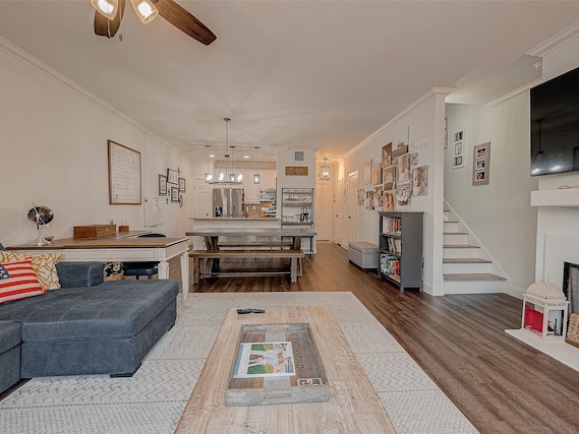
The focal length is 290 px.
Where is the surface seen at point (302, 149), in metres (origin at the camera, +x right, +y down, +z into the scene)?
(0.35, -1.75, 7.54)

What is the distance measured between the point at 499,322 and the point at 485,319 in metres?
0.12

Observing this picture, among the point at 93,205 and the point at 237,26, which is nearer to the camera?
the point at 237,26

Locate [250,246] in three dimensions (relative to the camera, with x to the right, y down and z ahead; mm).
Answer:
(-733, 562, 5499)

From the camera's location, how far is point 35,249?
279cm

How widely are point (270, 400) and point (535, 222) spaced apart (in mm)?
4095

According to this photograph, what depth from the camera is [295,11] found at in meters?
2.26

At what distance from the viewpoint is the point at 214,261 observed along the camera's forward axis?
5584 mm

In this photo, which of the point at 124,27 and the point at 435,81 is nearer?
the point at 124,27

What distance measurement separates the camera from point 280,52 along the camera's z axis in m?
2.86

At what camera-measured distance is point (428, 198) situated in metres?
4.08

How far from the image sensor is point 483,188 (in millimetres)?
4476

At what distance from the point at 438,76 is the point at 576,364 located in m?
3.09

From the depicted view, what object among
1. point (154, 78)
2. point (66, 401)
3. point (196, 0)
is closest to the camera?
point (66, 401)

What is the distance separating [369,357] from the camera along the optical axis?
2271 mm

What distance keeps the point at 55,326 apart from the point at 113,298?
404mm

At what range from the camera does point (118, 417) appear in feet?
5.32

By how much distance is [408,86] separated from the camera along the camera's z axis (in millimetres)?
3736

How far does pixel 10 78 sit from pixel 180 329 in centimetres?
294

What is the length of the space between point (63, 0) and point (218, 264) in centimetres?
437

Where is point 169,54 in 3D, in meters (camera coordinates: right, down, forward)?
(-1.21, -1.64, 2.92)

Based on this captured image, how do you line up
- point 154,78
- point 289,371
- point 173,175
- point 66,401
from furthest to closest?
point 173,175 > point 154,78 > point 66,401 > point 289,371
